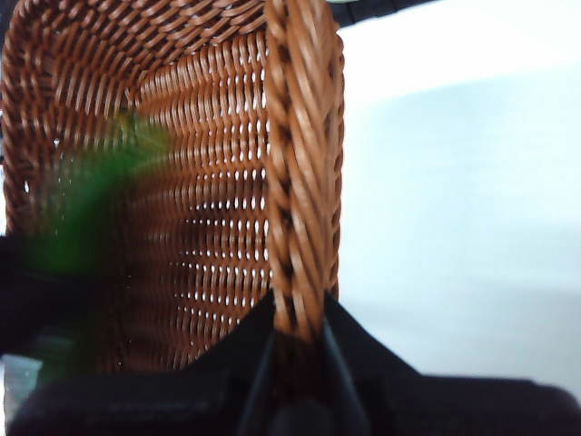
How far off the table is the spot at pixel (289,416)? about 20.3 cm
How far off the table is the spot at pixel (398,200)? about 0.0 cm
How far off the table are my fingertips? about 17.5 cm
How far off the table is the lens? about 28.4 cm
